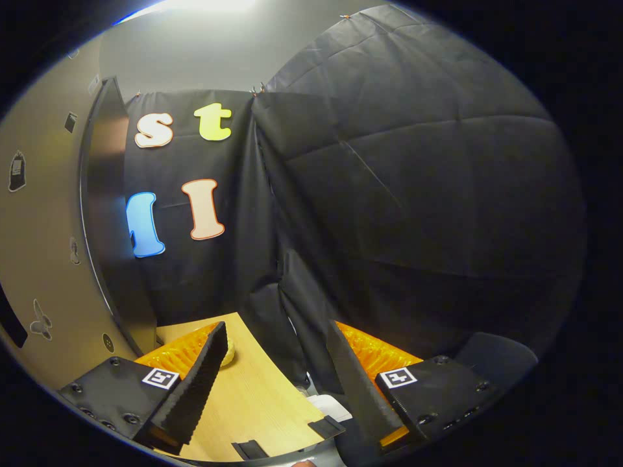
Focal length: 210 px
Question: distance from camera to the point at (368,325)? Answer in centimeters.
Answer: About 63.6 cm

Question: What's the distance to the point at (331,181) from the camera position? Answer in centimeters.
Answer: About 62.1 cm

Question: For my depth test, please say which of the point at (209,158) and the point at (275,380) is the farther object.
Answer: The point at (209,158)

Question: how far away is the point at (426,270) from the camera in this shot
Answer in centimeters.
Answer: About 43.1 cm

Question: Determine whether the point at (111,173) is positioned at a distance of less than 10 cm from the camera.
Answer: No

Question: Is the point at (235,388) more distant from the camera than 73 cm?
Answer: No

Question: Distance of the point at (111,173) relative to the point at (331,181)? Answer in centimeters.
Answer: About 62.9 cm

